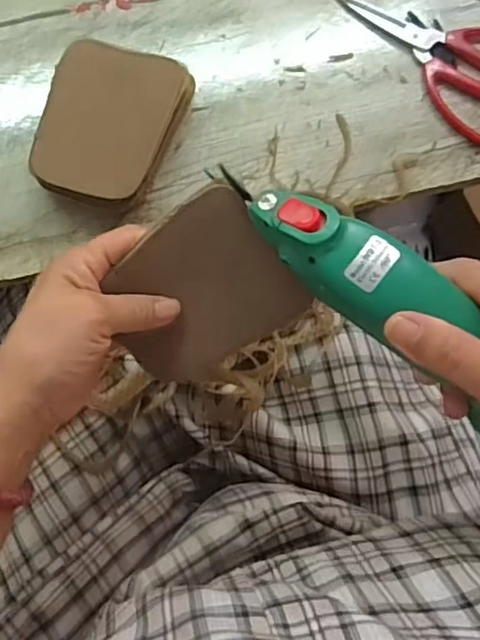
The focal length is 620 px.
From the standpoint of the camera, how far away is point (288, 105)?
48.1cm

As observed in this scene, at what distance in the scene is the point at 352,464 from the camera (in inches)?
17.46

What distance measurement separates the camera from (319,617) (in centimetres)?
25.1

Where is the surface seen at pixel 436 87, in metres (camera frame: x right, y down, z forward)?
(0.155, -0.186, 0.486)

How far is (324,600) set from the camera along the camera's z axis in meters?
0.26

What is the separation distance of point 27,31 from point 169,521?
0.40 metres

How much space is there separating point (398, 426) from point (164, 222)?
0.23m

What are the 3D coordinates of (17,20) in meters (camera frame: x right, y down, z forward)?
(-0.184, -0.249, 0.488)

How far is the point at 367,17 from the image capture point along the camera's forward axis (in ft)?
1.63

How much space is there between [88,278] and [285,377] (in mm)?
184

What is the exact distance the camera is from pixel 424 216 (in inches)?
40.83

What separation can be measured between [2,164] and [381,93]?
0.990 ft

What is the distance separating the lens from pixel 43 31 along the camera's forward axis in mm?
487

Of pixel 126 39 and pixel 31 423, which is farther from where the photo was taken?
pixel 126 39

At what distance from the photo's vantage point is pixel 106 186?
17.05 inches

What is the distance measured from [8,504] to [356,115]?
0.36 metres

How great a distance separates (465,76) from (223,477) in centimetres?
36.5

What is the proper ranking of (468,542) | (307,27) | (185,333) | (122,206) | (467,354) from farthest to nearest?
(307,27)
(122,206)
(185,333)
(468,542)
(467,354)

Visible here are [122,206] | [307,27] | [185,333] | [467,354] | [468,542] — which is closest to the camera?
[467,354]

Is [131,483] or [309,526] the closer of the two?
[309,526]

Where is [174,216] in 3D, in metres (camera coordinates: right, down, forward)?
(-0.036, -0.058, 0.336)

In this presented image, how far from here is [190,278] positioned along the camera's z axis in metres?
0.35
